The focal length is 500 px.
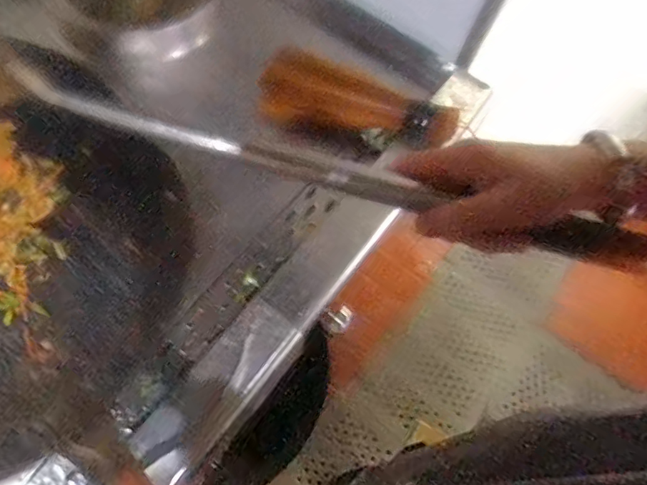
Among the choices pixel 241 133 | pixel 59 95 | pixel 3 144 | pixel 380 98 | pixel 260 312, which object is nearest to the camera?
pixel 59 95

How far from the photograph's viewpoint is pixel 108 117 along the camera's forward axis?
0.295m

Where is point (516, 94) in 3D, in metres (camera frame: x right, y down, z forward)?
(0.325, -0.254, 0.867)

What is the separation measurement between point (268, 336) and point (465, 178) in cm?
35.2

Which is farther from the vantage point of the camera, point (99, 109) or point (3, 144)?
point (3, 144)

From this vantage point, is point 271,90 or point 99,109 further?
point 271,90

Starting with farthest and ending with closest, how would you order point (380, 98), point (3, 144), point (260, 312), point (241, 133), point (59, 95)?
1. point (241, 133)
2. point (380, 98)
3. point (260, 312)
4. point (3, 144)
5. point (59, 95)

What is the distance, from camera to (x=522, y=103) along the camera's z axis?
895mm

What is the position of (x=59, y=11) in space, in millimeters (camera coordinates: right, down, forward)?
(-422, -369, 734)

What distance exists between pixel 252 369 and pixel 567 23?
0.596m

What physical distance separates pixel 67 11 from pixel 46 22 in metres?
0.047

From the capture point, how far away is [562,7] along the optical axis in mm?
633

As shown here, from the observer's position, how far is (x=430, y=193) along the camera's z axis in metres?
0.329

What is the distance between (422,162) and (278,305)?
336 millimetres

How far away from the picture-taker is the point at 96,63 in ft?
2.521

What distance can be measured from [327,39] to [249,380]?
616 millimetres

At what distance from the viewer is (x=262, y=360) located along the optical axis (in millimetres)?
597

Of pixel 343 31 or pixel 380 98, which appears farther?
pixel 343 31

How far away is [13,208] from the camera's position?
52.4 centimetres

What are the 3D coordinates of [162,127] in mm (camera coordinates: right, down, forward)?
(-101, -72, 301)

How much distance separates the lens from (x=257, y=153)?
0.314 meters

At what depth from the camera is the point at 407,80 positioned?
0.883 metres

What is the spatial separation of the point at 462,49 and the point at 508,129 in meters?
0.184
